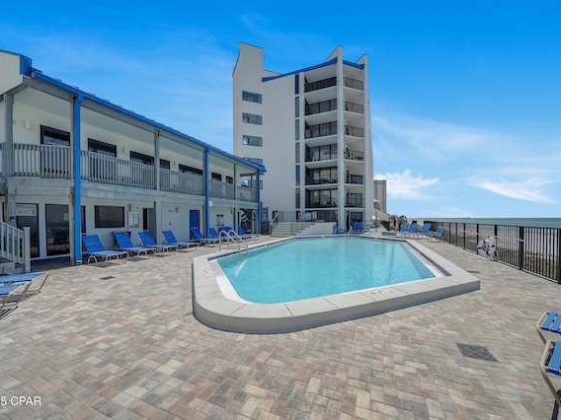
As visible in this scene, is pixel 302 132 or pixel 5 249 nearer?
pixel 5 249

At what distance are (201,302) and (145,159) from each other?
1282 centimetres

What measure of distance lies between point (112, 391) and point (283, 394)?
1.71 meters

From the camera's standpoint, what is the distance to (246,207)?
70.2ft

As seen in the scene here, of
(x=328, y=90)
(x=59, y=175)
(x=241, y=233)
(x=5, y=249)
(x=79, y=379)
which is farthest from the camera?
(x=328, y=90)

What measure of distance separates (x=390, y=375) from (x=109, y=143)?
14.8m

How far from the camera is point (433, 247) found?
44.8 feet

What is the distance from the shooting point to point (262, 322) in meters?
3.73

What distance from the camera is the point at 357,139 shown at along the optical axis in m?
27.6

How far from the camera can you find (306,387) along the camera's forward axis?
2455 millimetres

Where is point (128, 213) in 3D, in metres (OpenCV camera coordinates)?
(-8.05, 0.17, 13.40)

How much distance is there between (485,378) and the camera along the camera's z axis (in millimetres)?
2530

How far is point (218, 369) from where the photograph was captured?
281 centimetres

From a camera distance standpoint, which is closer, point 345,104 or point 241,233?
point 241,233

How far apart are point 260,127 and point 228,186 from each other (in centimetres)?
1380

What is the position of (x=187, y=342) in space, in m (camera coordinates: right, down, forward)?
(-1.27, 1.82, 3.43)

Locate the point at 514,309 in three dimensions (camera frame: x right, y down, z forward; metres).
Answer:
(4.28, 1.81, 4.39)

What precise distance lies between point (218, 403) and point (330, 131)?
2898 centimetres

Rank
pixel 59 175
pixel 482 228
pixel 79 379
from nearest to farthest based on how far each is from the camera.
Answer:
pixel 79 379 < pixel 59 175 < pixel 482 228

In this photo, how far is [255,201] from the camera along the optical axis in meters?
22.9

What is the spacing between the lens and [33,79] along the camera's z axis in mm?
7991

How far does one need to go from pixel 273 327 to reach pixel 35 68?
10881 millimetres

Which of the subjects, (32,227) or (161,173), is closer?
(32,227)
